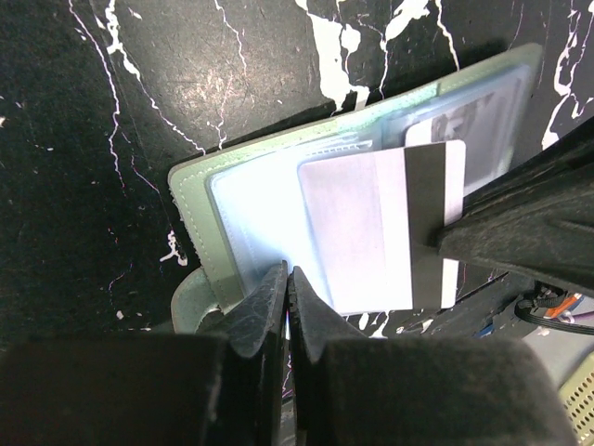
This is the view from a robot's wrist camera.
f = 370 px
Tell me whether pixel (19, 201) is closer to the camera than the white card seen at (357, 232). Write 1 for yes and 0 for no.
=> 1
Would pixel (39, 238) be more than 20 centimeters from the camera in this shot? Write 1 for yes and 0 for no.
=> 0
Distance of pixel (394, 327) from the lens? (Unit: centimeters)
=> It's roughly 23.3 centimeters from the lens.
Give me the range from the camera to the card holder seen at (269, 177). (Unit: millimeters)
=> The card holder seen at (269, 177) sits about 124 millimeters away.
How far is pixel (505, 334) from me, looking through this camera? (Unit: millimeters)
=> 337 millimeters.
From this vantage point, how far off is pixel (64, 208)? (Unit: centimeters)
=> Somewhere near 10.3 centimeters.
